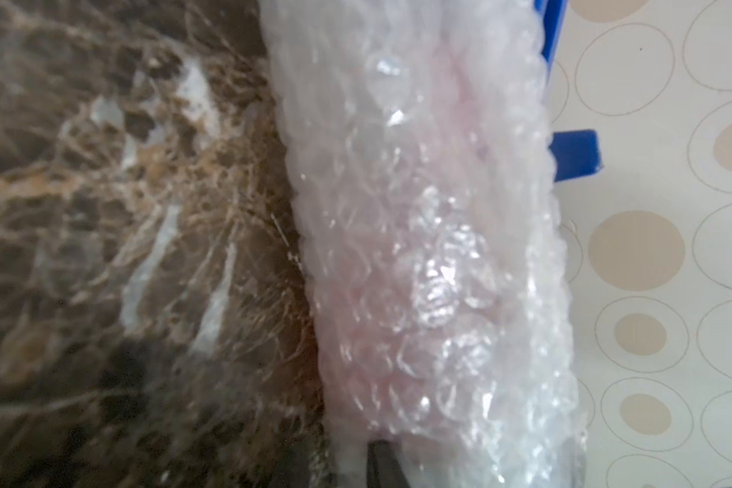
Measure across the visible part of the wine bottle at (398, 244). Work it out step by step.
Actual span ≈ 6.5 cm
Endpoints: (302, 255), (558, 227)
Span in pixels = √((558 - 302)² + (255 - 227)²) = 258 px
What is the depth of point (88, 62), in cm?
6.5
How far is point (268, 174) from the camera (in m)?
0.10
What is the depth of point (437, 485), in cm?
8.8
